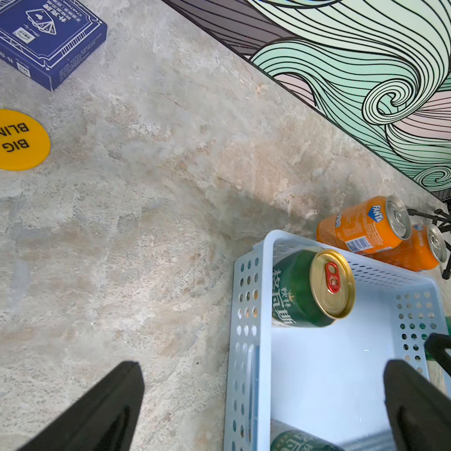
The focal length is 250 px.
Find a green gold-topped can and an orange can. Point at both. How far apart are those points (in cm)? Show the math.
Green gold-topped can: at (313, 277), depth ≈ 20.0 cm
Orange can: at (370, 227), depth ≈ 30.8 cm
Difference in the image plane ≈ 10.0 cm
Depth difference = 30.8 − 20.0 = 10.8 cm
Distance = √(difference in the image plane² + depth difference²) = √(10.0² + 10.8²) = 14.7 cm
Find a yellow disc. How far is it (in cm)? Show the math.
Location: (7, 138)
Edge pixels: (3, 169), (11, 110)
Size in the image = √((11 − 3)² + (169 − 110)²) = 60 px
Physical size ≈ 4.9 cm
Depth = focal length × physical size ÷ size in the image = 250 × 4.9 ÷ 60 = 20.4 cm
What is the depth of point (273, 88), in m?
0.423
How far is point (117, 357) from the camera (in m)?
0.208
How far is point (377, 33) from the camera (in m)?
0.402
